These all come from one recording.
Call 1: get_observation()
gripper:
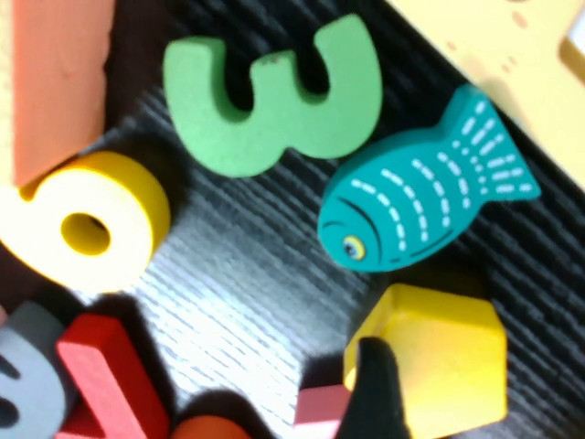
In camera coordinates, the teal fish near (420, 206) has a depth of 4 inches.
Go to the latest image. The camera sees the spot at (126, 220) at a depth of 4 inches.
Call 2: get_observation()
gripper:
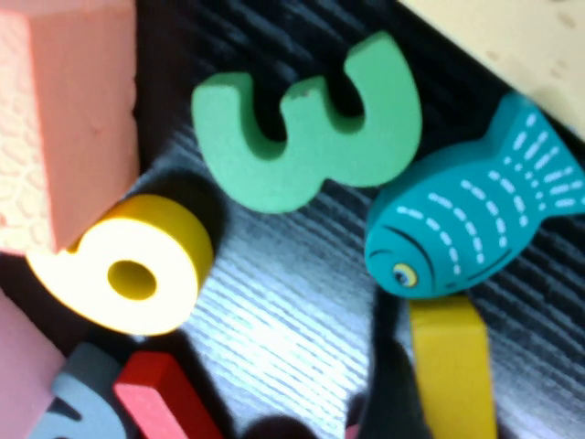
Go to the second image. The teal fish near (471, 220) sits 3 inches from the camera.
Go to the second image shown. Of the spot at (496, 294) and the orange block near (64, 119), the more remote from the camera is the spot at (496, 294).
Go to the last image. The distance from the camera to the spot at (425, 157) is 4 inches.
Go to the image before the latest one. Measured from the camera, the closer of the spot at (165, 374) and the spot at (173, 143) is the spot at (173, 143).
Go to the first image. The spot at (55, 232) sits 4 inches from the camera.
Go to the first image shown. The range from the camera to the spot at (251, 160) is 4 inches.
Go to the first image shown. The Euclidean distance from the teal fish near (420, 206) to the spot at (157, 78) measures 2 inches.
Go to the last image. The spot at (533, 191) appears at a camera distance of 3 inches.
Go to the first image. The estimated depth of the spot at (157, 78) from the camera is 4 inches.
